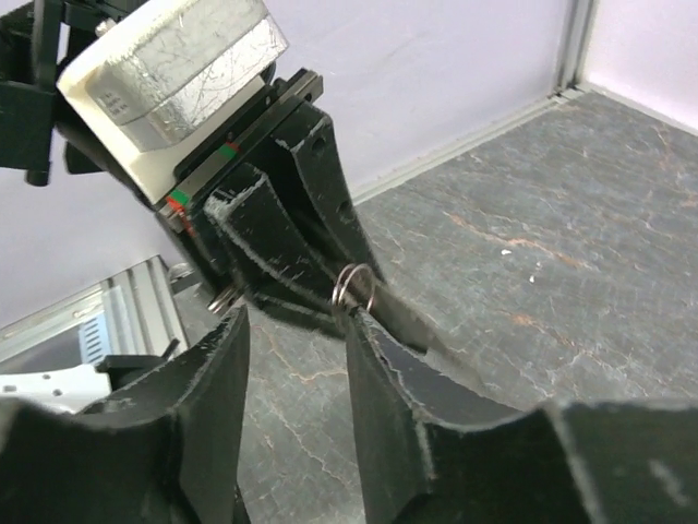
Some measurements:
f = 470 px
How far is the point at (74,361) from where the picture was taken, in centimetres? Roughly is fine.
55 centimeters

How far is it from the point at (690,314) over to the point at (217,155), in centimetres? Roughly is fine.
51 centimeters

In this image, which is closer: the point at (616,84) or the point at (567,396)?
the point at (567,396)

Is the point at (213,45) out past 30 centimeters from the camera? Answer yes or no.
no

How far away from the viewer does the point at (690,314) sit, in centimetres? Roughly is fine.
49 centimeters

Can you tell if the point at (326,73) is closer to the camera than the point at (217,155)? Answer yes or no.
no

